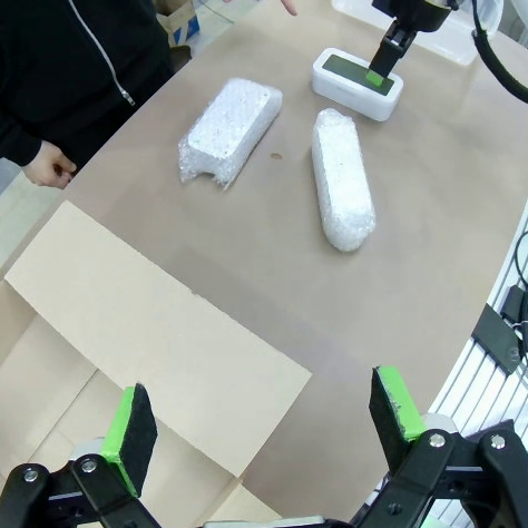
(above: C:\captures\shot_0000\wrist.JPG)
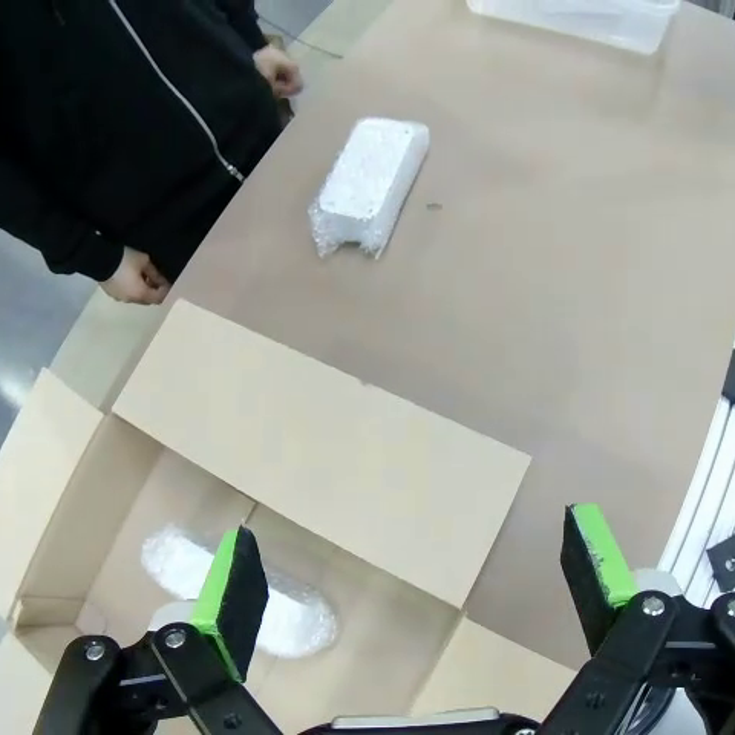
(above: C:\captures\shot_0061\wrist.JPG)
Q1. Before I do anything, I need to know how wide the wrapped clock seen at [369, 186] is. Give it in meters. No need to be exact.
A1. about 0.09 metres

